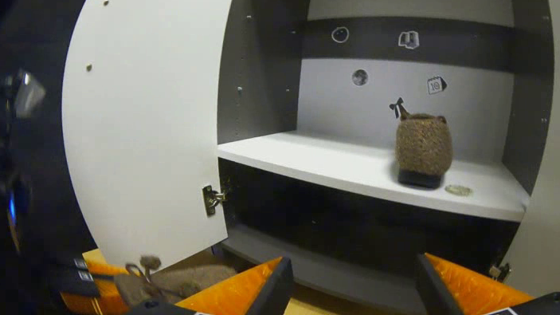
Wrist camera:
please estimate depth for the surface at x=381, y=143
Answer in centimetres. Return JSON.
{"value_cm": 50.9}
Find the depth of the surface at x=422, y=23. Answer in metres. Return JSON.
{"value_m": 0.400}
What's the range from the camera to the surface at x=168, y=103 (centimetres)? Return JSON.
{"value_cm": 34.7}
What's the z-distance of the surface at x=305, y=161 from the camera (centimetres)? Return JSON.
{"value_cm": 37.8}
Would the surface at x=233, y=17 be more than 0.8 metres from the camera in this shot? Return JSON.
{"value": false}
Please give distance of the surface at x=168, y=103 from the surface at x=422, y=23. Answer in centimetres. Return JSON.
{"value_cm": 51.3}
